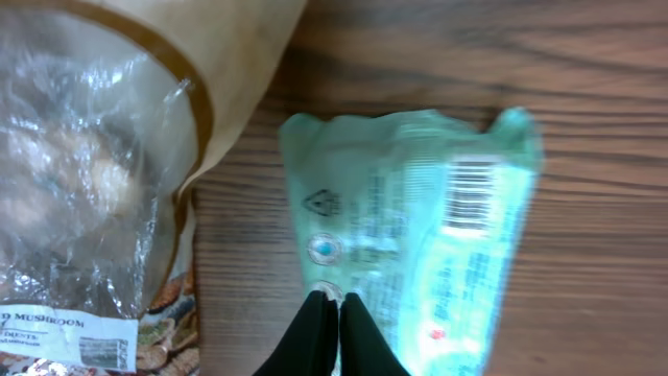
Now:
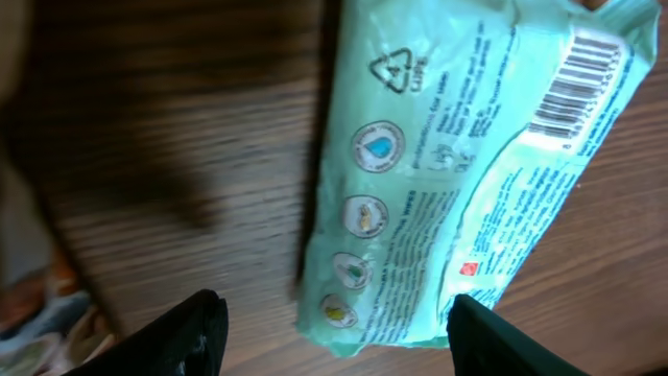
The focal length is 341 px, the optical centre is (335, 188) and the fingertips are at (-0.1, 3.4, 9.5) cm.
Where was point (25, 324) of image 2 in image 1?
[166, 307]
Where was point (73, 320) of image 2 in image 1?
[184, 313]
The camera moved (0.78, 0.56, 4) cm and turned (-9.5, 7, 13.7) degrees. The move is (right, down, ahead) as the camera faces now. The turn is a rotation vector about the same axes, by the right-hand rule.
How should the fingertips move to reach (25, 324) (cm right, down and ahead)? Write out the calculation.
Match in image 1: (166, 307)
Lens distortion: small
With the camera's turn undone = (166, 307) rotated by (9.5, -7, -13.7) degrees = (150, 294)
Shift in x = 150 - 25 = 125 px
Pixels from centre = 150 - 335 = -185 px
Depth = (focal length × move right - pixels from centre × move ahead) / shift = (341 × 0.78 - (-185) × 4) / 125 = (265.98 - (-740)) / 125 = 1005.98 / 125 = 8.0 cm
Right of the camera = (x - centre x) × depth / focal length = (25 - 335) × 8.0 / 341 = -7.3 cm
Down from the camera = (y - centre y) × depth / focal length = (324 - 188) × 8.0 / 341 = 3.2 cm
From the fingertips = (right, down, depth) - fingertips = (-7.3, 3.2, 8.0) - (-0.1, 3.4, 9.5) = (-7.2, -0.2, -1.5) cm
Between the fingers? no
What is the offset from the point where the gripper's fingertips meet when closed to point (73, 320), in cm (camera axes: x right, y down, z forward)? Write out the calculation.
Match in image 1: (184, 313)
Lens distortion: small
With the camera's turn undone = (184, 313) rotated by (9.5, -7, -13.7) degrees = (170, 294)
Shift in x = 170 - 73 = 97 px
Pixels from centre = 170 - 335 = -165 px
Depth = (focal length × move right - pixels from centre × move ahead) / shift = (341 × 0.78 - (-165) × 4) / 97 = (265.98 - (-660)) / 97 = 925.98 / 97 = 9.5 cm
Right of the camera ≈ -7.5 cm
Down from the camera ≈ 3.7 cm
From the fingertips = (right, down, depth) - fingertips = (-7.5, 3.7, 9.5) - (-0.1, 3.4, 9.5) = (-7.4, 0.3, 0.0) cm
Between the fingers? no
